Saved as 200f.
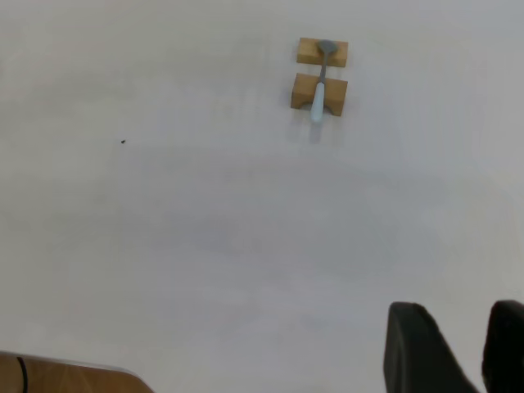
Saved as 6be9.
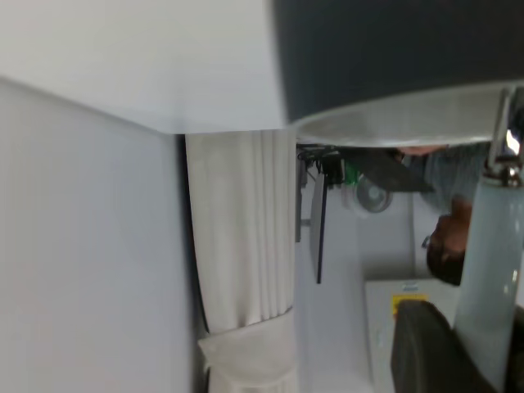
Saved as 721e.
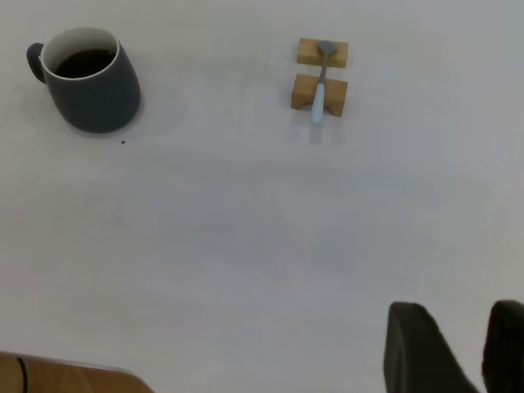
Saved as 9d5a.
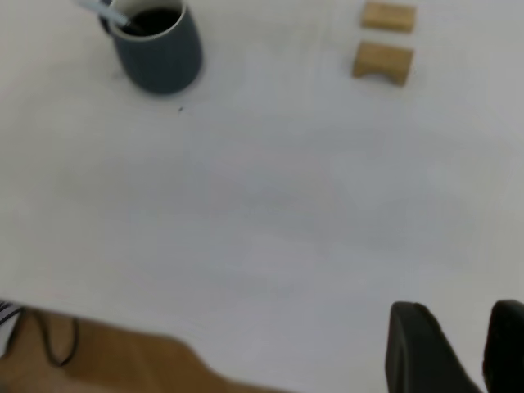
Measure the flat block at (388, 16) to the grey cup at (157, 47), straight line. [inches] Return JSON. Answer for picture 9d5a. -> {"estimate_in": 11.1}
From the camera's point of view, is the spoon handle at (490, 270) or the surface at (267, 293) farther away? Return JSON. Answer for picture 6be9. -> {"estimate": "surface at (267, 293)"}
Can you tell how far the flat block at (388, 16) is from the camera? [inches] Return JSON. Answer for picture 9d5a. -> {"estimate_in": 23.5}
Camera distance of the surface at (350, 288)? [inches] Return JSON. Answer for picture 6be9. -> {"estimate_in": 136.1}
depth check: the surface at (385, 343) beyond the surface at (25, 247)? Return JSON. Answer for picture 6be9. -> {"estimate": true}
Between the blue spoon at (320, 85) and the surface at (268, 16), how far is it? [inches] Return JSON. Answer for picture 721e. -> {"estimate_in": 6.5}
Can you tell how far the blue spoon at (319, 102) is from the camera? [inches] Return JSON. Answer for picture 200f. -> {"estimate_in": 21.8}
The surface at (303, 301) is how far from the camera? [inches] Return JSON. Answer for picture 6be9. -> {"estimate_in": 137.8}
